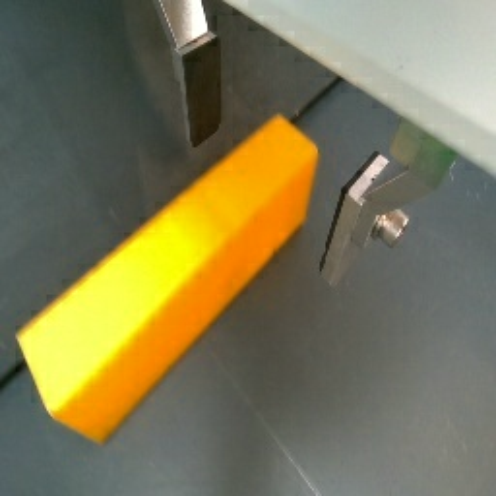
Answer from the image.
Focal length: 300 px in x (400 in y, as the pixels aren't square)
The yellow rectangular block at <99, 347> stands 49 millimeters high.
